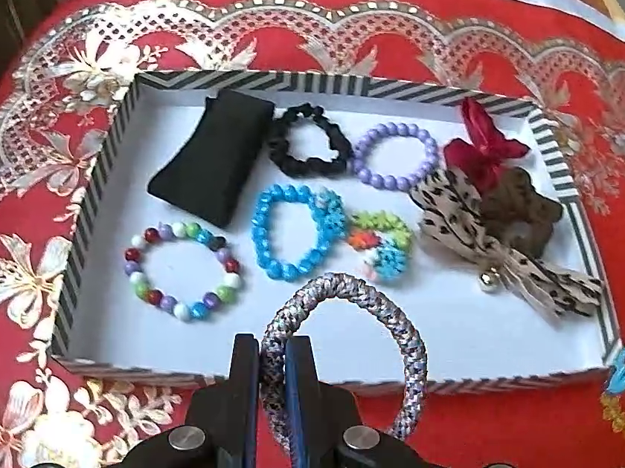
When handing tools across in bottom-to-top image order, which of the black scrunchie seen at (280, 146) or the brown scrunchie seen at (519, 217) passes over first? The brown scrunchie.
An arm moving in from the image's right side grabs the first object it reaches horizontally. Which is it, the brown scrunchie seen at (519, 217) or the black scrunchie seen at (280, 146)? The brown scrunchie.
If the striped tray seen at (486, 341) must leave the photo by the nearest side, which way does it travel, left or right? Right.
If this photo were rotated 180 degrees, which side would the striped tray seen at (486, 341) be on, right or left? Left.
